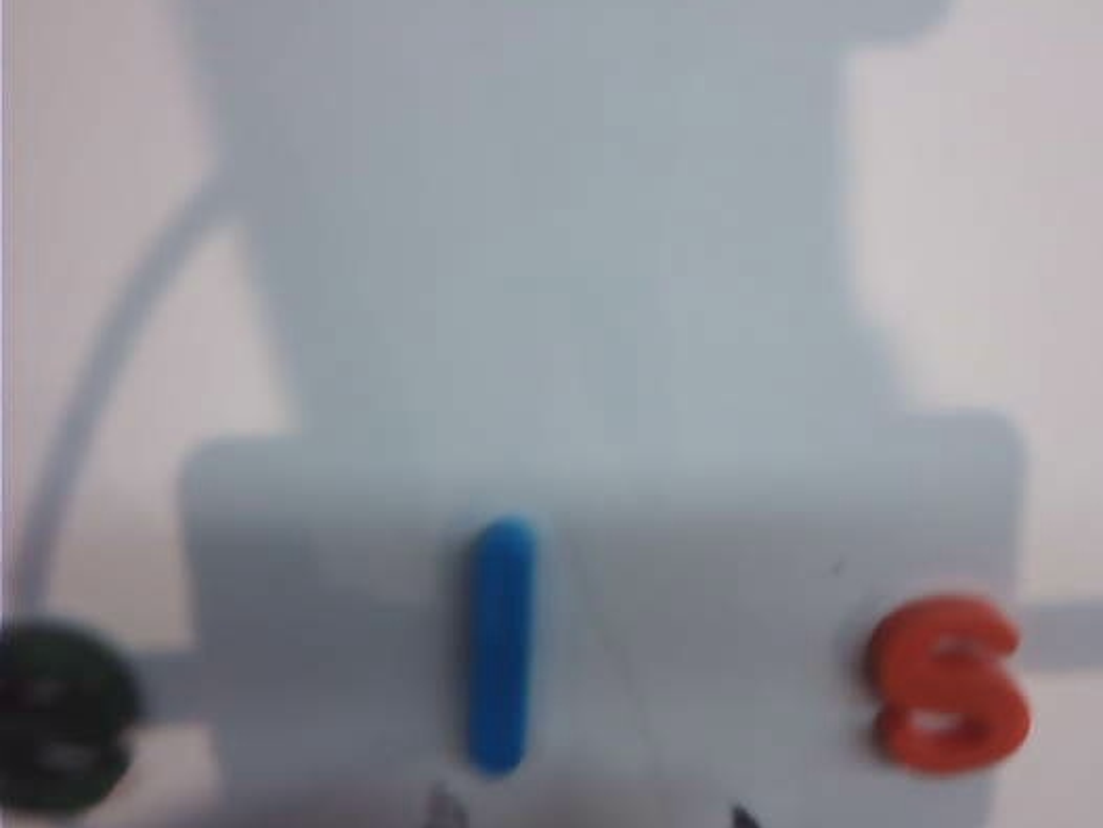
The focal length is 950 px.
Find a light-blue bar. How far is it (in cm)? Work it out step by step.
Pixel: (498, 638)
Edge pixels: (498, 774), (504, 518)
Size in pixels = √((504 − 498)² + (774 − 518)²) = 256 px
Real size ≈ 3.4 cm
Depth = focal length × real size ÷ size in pixels = 950 × 3.4 ÷ 256 = 12.6 cm
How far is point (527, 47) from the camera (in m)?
0.105
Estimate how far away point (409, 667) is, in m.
0.124
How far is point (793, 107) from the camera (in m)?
0.110
